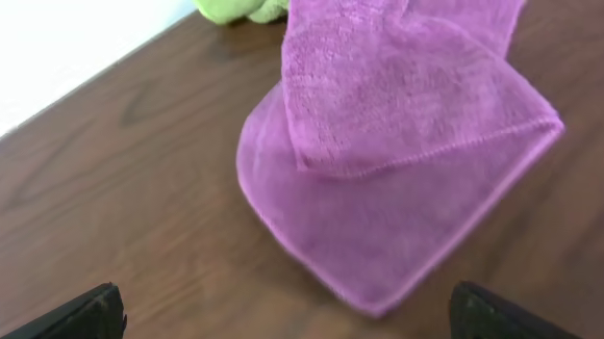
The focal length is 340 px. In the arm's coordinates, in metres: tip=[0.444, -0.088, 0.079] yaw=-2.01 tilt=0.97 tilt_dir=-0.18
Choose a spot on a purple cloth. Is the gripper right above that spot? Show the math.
Purple cloth: pixel (399, 129)
Spot straight below the gripper: (342, 335)
Gap right in the picture: about 0.043 m
Gap up in the picture: about 0.108 m
Picture right, in the arm's axes = (cos(yaw), sin(yaw)) = (cos(-2.01), sin(-2.01)) = (-0.425, -0.905)
Picture up, in the arm's axes = (-sin(yaw), cos(yaw)) = (0.905, -0.425)
Move = gap right * picture right + gap up * picture up = 0.043 * (-0.425, -0.905) + 0.108 * (0.905, -0.425) = (0.079, -0.085) m
Target = tip + move = (0.444, -0.088) + (0.079, -0.085) = (0.523, -0.173) m
Length of the move = sqrt(0.079^2 + (-0.085)^2) = 0.116 m
Lined up (within 0.02 m)? 0.116 >= 0.02, so no
